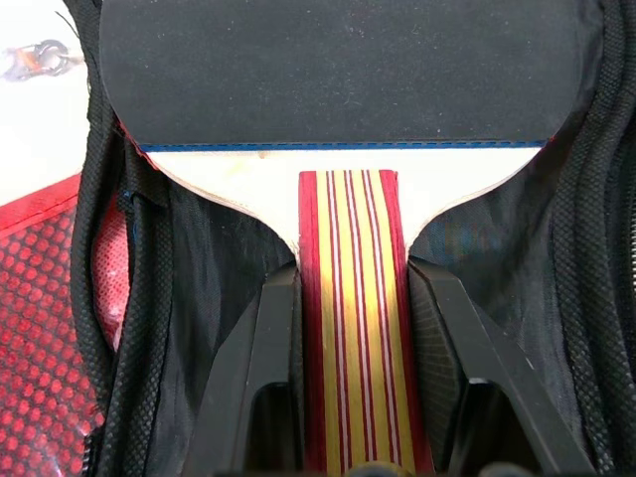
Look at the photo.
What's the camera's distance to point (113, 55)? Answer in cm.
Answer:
11.3
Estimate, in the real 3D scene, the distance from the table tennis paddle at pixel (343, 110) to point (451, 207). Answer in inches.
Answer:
1.6
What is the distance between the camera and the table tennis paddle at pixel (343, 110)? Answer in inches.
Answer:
4.4
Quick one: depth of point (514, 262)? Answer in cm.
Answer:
11.7
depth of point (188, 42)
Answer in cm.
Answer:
11.5
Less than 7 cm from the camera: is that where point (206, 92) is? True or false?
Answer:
False
